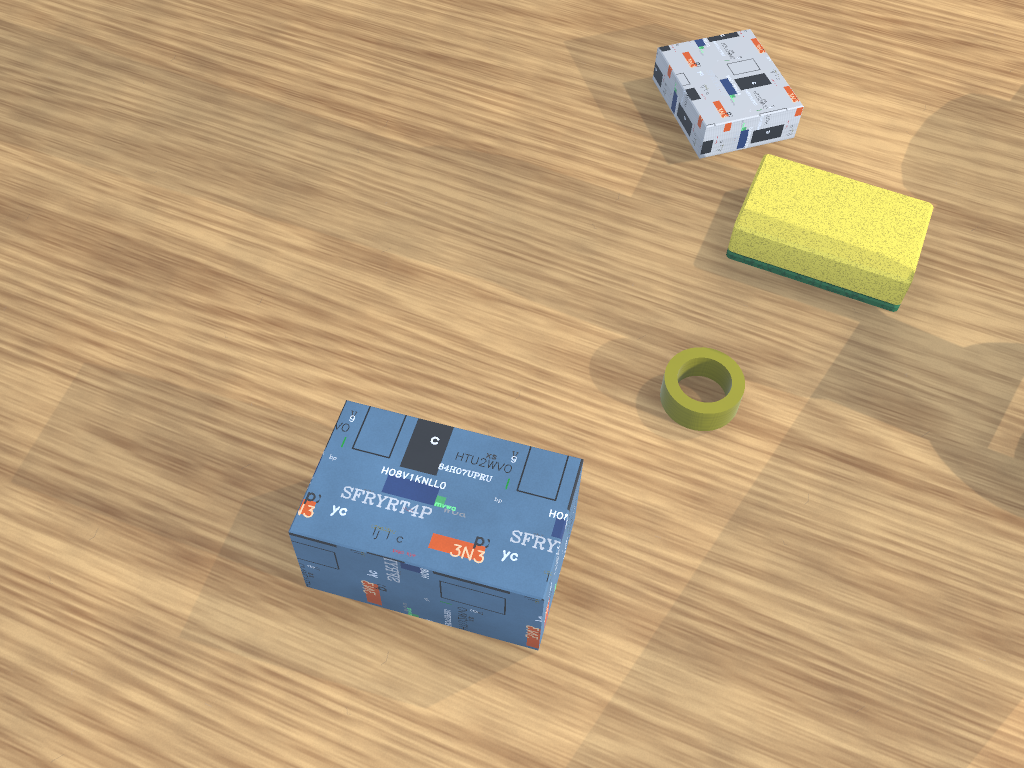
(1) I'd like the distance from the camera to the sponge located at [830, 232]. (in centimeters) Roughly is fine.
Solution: From the viewpoint of this photo, the sponge located at [830, 232] is 68 centimeters away.
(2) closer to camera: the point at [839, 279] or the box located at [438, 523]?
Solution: When the point at [839, 279] and the box located at [438, 523] are compared by distance to the camera, the closer is the box located at [438, 523].
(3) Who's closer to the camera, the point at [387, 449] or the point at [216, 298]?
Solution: Depth-wise, of the point at [387, 449] and the point at [216, 298], the nearer is the point at [387, 449].
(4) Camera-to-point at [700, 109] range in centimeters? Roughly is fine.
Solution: The point at [700, 109] has a depth from the camera of 75 centimeters.
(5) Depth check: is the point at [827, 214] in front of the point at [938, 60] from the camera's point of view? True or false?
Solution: true
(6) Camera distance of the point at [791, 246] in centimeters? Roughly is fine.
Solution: In this image, the depth of the point at [791, 246] is roughly 68 centimeters.
